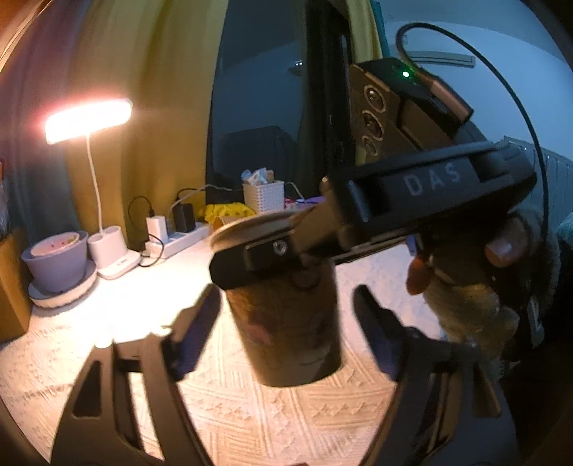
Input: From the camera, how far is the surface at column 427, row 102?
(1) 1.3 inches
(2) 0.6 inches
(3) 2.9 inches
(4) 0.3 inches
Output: 3
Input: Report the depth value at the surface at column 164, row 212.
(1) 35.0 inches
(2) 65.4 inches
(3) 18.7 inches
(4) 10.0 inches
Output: 3
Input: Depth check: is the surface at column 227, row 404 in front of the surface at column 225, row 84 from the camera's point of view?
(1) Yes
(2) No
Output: 1
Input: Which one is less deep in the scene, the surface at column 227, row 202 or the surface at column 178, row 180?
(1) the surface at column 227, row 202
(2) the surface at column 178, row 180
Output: 2
